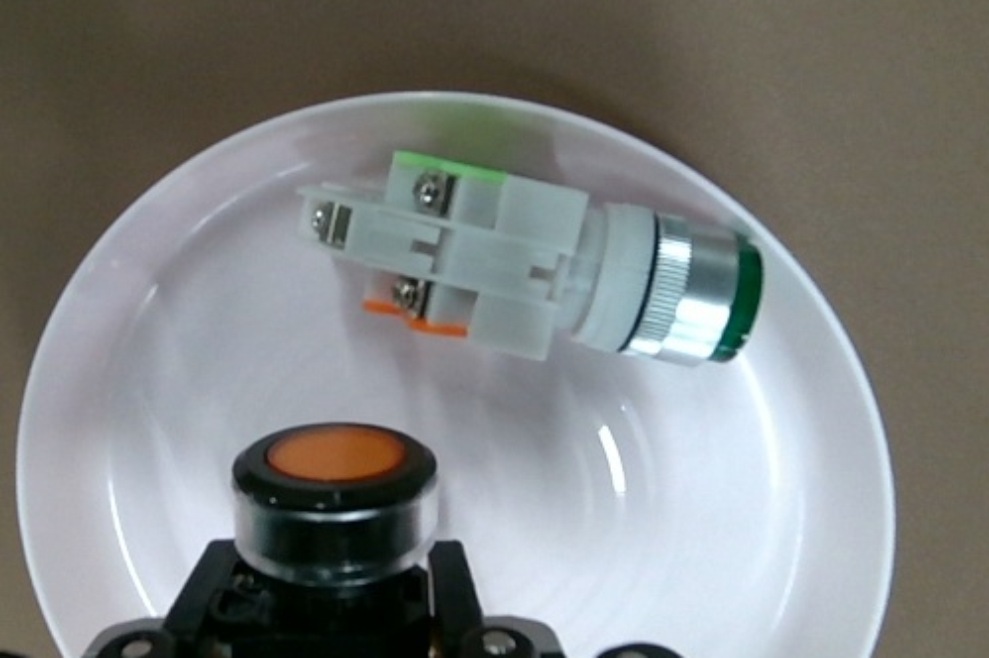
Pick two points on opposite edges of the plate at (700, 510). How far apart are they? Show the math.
Physical size ≈ 17.2 cm
Edges: (39, 349), (887, 451)
Size in the image = √((887 − 39)² + (451 − 349)²) = 854 px
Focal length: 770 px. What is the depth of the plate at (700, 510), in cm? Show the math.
Depth = focal length × physical size / size in the image = 770 × 17.2 / 854 = 15.5 cm
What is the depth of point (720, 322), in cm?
13.2
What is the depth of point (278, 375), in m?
0.18
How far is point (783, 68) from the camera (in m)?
0.15
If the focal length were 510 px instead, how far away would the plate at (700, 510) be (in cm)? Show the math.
Depth = focal length × physical size / size in the image = 510 × 17.2 / 854 = 10.3 cm
